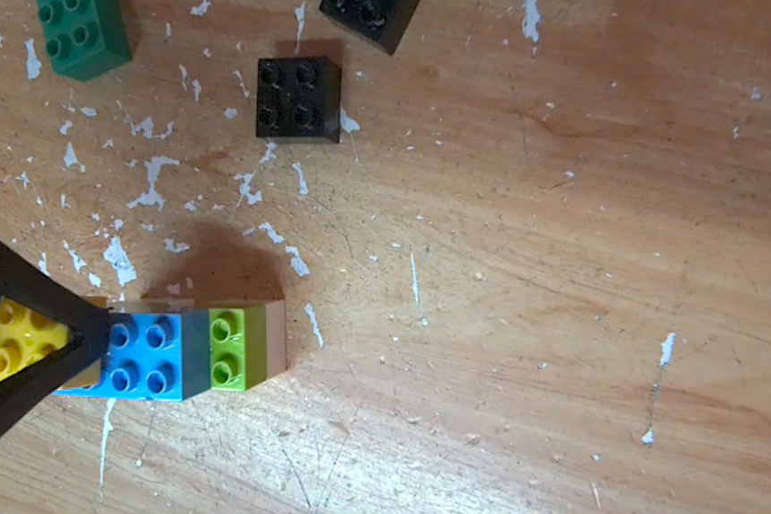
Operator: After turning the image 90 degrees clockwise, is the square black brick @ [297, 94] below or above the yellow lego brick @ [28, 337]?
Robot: below
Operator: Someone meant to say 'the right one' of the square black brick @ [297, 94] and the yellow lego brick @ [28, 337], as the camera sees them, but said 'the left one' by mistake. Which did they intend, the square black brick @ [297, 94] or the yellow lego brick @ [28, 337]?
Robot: the square black brick
